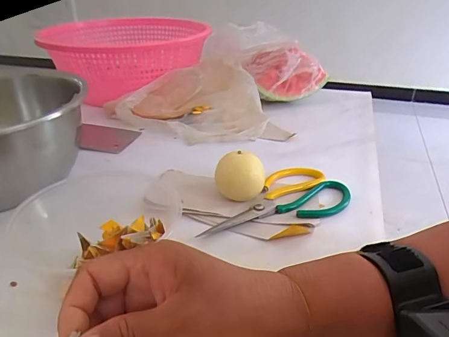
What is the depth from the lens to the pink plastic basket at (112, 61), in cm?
73.4
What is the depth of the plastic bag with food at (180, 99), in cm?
61.5
